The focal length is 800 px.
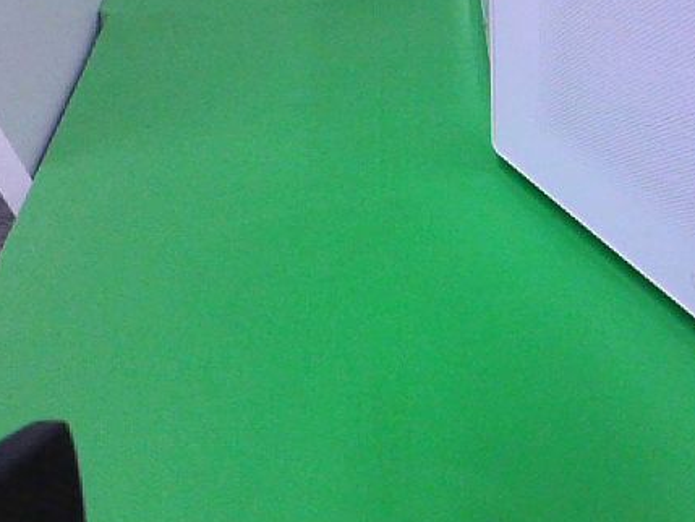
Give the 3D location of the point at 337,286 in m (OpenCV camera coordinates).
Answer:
(-0.006, 0.016, 0.509)

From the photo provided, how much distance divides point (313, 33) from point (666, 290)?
42.0cm

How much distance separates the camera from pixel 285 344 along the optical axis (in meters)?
0.482

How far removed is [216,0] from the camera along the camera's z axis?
2.637ft

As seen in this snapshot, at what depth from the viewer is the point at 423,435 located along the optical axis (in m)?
0.424

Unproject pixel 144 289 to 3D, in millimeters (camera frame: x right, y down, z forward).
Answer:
(-132, 19, 535)

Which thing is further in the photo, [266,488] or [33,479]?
[266,488]

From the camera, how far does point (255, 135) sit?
63.5 centimetres

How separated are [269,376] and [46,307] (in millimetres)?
169

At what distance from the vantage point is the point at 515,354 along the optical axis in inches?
17.70

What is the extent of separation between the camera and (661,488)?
1.246 feet

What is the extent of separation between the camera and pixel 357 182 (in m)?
0.576

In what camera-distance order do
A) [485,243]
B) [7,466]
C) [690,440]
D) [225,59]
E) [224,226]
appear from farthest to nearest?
1. [225,59]
2. [224,226]
3. [485,243]
4. [690,440]
5. [7,466]

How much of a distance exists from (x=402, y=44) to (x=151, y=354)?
0.358m

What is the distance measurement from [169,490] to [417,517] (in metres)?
0.132

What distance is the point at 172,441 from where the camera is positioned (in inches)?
17.65

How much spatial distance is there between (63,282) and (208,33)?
31.3 cm

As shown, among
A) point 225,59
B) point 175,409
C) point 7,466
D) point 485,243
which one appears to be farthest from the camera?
point 225,59

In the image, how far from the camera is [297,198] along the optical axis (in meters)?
0.574

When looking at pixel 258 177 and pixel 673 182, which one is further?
pixel 258 177

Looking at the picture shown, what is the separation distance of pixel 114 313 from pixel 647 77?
0.349 meters

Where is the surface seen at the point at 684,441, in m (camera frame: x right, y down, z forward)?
(0.170, 0.091, 0.395)

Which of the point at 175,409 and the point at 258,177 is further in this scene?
the point at 258,177
